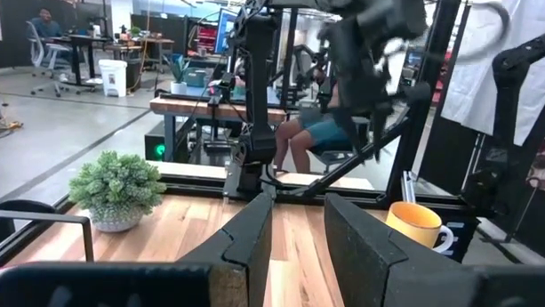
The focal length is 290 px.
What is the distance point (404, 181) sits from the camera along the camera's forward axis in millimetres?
692

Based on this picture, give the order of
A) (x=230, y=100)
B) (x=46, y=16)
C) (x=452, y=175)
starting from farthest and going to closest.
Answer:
(x=46, y=16) → (x=452, y=175) → (x=230, y=100)

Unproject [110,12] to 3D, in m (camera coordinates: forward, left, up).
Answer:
(4.705, 2.641, 2.293)

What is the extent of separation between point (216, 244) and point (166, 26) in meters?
5.510

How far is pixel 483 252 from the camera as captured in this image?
7.171 ft

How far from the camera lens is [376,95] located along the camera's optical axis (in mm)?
387

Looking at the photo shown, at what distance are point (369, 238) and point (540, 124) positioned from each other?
9.076 feet

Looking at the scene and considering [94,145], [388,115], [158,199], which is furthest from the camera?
[94,145]

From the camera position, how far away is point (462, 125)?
2.697 meters

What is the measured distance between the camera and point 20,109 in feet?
13.849

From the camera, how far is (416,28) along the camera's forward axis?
0.343m

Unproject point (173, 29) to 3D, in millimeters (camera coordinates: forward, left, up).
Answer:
(4862, 1662, 2081)

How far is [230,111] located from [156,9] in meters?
3.954

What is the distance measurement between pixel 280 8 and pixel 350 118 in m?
0.273

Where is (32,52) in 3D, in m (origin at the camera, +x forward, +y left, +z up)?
(4.858, 4.041, 1.691)

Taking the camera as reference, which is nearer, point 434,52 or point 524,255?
point 434,52

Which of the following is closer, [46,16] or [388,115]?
[388,115]

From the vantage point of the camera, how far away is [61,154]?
9.720 ft

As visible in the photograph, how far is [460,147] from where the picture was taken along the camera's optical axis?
273.7cm

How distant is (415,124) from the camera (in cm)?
65.0

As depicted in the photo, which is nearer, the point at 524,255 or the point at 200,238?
the point at 200,238

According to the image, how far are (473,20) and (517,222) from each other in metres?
1.782

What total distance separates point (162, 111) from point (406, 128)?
146.7cm
